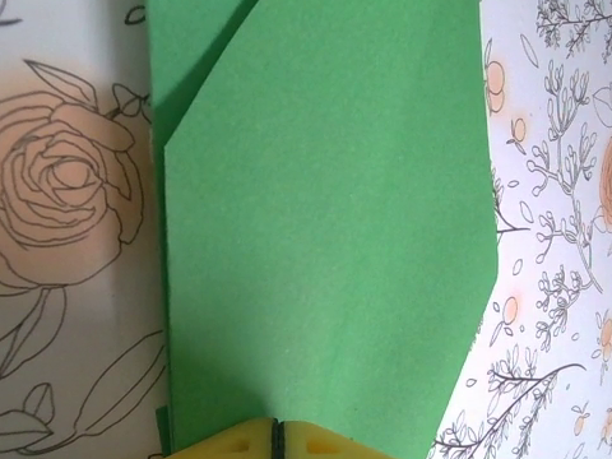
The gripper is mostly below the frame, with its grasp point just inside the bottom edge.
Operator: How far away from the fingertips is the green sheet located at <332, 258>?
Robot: 3.7 cm
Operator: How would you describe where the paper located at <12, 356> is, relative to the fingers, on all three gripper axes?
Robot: left 3.6 cm, then up 3.2 cm, then back 1.5 cm
